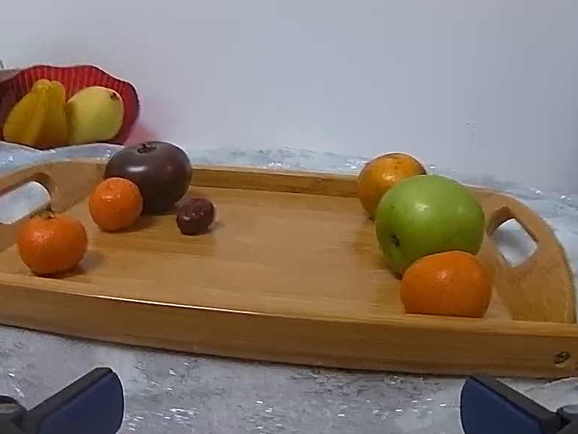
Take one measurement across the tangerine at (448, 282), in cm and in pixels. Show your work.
Real size ≈ 4.1 cm
Edges: (401, 280), (491, 285)
Size in pixels = sqrt((491 - 401)^2 + (285 - 280)^2) = 90 px
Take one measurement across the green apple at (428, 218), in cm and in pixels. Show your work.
Real size ≈ 5.7 cm
Edges: (376, 234), (478, 204)
Size in pixels = sqrt((478 - 376)^2 + (234 - 204)^2) = 106 px
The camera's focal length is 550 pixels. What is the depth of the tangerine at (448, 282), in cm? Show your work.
Depth = focal length * real size / size in pixels = 550 * 4.1 / 90 = 25.1 cm
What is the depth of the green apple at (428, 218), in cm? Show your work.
Depth = focal length * real size / size in pixels = 550 * 5.7 / 106 = 29.6 cm
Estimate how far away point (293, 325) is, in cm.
22.2
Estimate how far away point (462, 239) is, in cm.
27.1
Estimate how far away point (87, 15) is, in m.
0.762
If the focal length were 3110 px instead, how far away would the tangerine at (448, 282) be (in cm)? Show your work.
Depth = focal length * real size / size in pixels = 3110 * 4.1 / 90 = 141.7 cm
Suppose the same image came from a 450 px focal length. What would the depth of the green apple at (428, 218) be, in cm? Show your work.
Depth = focal length * real size / size in pixels = 450 * 5.7 / 106 = 24.2 cm
